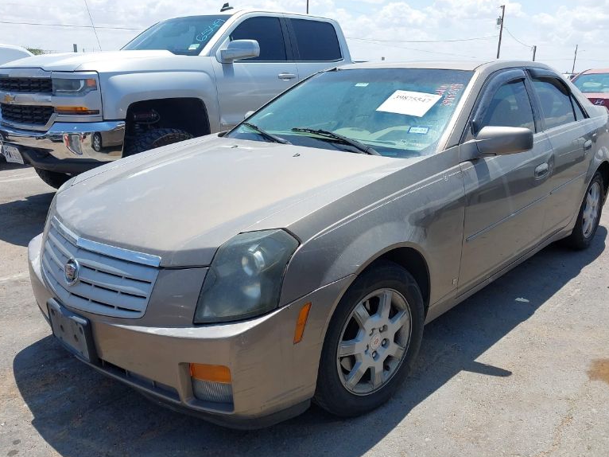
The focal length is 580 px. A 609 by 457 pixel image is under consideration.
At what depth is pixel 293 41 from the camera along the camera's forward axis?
23.3ft

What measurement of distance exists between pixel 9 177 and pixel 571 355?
7605mm

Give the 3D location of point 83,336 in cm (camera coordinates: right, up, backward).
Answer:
(-91, -44, -241)

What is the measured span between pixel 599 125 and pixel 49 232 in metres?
4.32

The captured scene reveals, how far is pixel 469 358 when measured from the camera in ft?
10.7

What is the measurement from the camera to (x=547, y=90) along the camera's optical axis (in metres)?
4.34

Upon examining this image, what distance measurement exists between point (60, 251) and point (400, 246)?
156cm

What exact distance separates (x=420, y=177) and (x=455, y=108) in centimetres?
63

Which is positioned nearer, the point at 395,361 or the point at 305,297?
the point at 305,297

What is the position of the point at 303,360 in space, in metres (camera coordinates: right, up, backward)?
(0.00, -0.52, -2.31)

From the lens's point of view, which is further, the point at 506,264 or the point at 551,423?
the point at 506,264

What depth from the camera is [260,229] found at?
2.32 meters

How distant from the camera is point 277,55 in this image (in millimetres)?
6895

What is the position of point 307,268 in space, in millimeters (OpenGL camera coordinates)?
(11, -156, -2276)

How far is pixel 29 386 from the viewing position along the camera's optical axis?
295cm

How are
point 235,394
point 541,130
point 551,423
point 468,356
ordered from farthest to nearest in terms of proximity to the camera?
point 541,130, point 468,356, point 551,423, point 235,394

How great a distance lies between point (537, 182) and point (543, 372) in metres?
1.27

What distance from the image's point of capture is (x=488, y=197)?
3.28 m

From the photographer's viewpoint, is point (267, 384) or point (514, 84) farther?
point (514, 84)

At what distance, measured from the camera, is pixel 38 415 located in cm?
271

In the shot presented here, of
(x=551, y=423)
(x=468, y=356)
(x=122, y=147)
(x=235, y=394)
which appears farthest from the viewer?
(x=122, y=147)

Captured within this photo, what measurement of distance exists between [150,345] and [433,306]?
1.52 m

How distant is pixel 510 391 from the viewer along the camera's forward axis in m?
2.96
